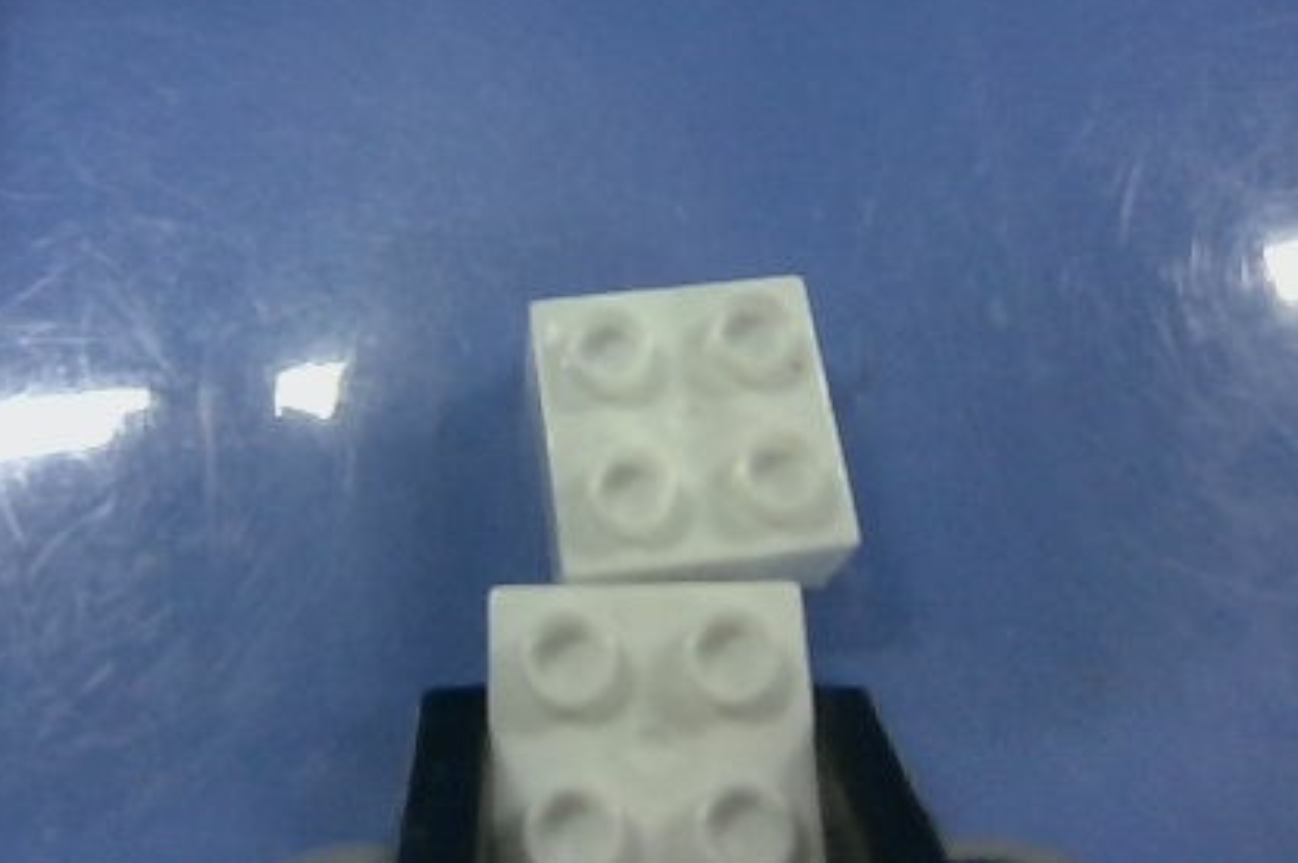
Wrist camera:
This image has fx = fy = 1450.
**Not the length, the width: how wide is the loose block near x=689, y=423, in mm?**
About 32 mm across.

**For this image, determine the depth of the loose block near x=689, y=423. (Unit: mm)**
160 mm from the camera.

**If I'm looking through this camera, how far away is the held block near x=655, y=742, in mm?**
It's roughly 142 mm from the lens.

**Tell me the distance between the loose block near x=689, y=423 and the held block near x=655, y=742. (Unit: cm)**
Looks like 3.4 cm.

